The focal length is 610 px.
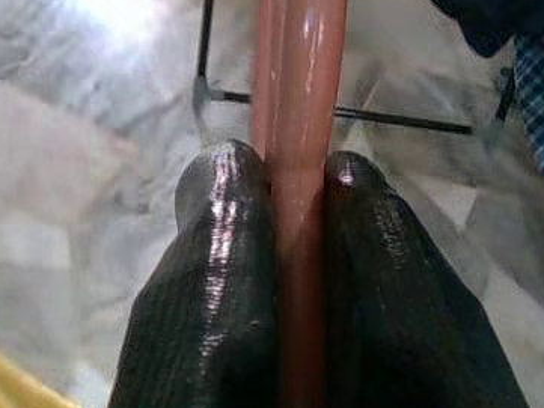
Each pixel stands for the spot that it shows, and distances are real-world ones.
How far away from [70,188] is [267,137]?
92.7cm

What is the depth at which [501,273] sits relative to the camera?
38.70 inches

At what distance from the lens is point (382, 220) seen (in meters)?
0.08

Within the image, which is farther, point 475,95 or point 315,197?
point 475,95

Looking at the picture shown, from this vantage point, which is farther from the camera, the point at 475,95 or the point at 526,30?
the point at 475,95

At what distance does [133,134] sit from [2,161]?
0.22 m

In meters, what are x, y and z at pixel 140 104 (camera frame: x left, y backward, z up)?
(0.239, -1.089, 0.181)

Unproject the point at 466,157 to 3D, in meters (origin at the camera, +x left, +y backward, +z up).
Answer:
(-0.350, -1.121, 0.086)

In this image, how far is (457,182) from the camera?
3.544 ft

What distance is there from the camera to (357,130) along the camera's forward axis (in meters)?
1.13

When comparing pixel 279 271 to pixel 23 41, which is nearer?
pixel 279 271

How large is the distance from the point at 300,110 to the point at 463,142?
3.676ft

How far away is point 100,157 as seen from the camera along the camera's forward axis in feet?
3.29

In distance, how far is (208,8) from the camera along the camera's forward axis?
1.00 m

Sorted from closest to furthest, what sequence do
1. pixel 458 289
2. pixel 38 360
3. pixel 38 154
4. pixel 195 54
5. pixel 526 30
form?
pixel 458 289
pixel 526 30
pixel 38 360
pixel 38 154
pixel 195 54

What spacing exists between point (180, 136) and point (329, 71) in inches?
39.05

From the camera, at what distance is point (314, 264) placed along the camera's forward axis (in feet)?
0.27

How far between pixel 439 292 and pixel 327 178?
2.6 cm

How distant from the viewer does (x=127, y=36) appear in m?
1.19

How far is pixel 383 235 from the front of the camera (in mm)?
73

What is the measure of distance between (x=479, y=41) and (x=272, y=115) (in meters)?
0.59

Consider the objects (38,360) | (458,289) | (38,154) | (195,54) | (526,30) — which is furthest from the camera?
(195,54)

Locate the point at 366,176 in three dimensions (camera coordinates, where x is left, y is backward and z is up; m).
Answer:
(-0.013, -0.086, 0.004)
